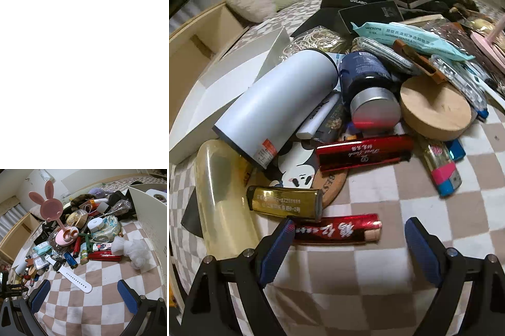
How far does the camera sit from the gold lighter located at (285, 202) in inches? approximately 4.6 inches
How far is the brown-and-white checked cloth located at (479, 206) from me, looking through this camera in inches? approximately 3.4 inches
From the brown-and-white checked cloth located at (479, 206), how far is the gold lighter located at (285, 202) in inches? approximately 6.2 inches
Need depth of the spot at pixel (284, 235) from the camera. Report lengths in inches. approximately 3.6 inches
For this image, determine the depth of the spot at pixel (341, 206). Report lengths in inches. approximately 4.9 inches
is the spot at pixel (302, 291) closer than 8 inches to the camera yep
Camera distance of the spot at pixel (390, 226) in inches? approximately 4.2 inches
